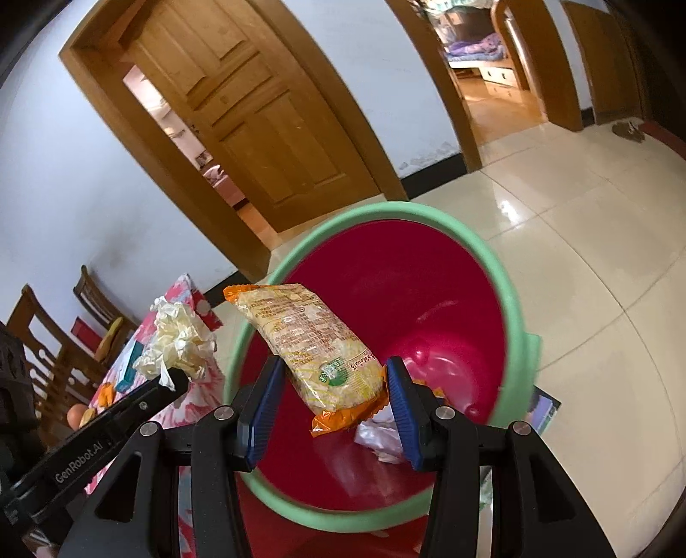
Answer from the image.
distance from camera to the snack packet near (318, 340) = 12 cm
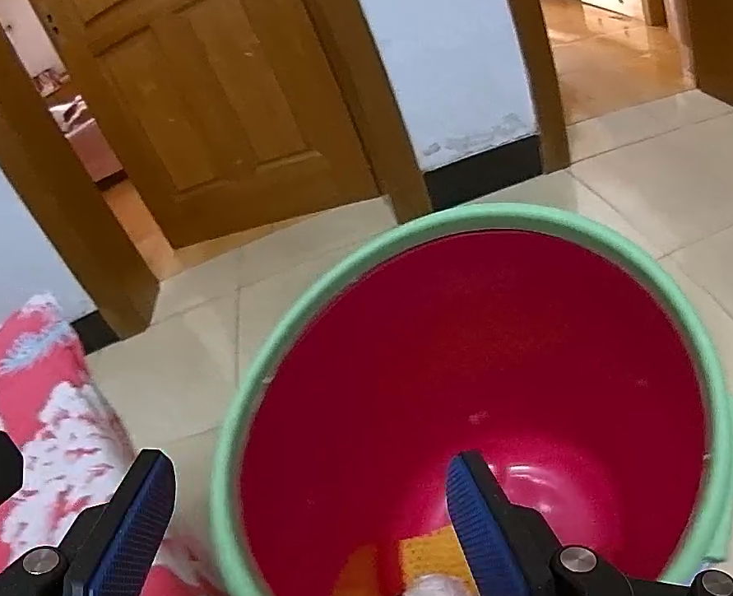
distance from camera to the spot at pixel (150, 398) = 117 cm
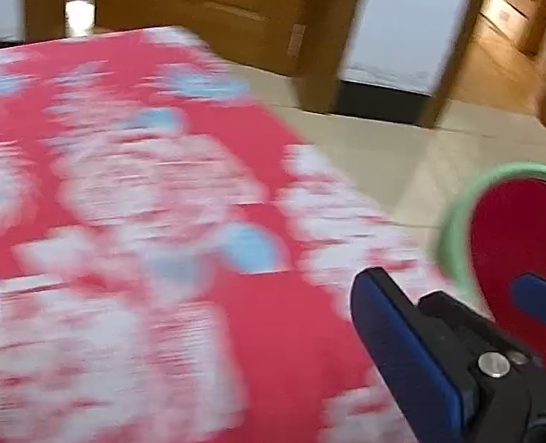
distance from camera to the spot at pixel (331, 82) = 139 cm
